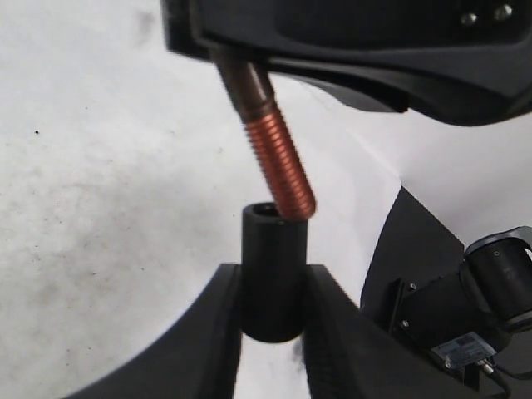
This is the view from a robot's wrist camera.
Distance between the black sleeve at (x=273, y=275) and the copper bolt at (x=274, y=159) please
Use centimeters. 3.2 cm
